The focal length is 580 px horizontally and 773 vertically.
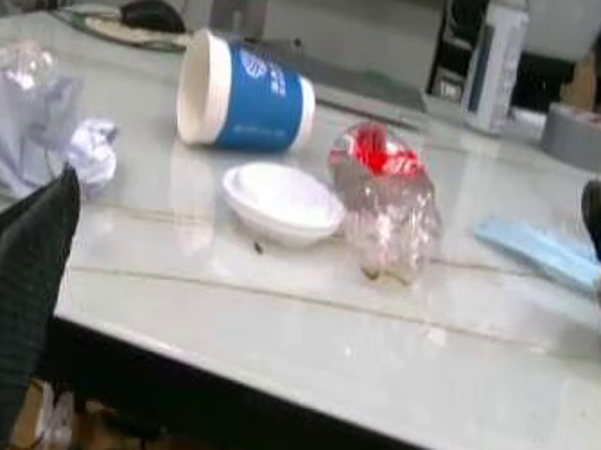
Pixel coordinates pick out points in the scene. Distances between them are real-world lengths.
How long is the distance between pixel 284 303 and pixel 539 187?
438 mm

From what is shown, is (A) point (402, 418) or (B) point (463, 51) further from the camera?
(B) point (463, 51)

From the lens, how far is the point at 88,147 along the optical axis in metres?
0.399

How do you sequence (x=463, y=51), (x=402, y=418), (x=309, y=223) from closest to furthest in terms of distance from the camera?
(x=402, y=418), (x=309, y=223), (x=463, y=51)

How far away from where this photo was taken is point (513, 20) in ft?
2.621

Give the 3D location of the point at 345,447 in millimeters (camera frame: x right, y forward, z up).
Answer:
(22, 297, -83)

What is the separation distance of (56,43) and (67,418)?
79.3 centimetres

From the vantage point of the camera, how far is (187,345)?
0.999 feet

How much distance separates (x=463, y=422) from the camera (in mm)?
307

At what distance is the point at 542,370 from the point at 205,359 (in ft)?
0.677

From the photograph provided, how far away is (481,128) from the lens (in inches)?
33.01

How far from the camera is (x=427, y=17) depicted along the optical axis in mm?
2515

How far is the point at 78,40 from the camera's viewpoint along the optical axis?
0.781 metres

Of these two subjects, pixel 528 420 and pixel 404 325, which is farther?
pixel 404 325

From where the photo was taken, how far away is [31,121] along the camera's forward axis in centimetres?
35.9

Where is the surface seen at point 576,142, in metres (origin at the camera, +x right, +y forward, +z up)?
(0.376, 0.809, 0.085)

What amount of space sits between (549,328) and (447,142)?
370 mm

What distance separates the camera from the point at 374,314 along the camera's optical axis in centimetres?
37.1

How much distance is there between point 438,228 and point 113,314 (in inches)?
10.79

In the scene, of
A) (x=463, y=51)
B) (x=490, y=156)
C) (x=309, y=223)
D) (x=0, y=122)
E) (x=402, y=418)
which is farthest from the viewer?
(x=463, y=51)

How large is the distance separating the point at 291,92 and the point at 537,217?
0.263m

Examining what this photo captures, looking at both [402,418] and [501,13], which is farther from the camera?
[501,13]

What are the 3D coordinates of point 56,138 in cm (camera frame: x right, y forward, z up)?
(-16.0, 37.0, 4.2)
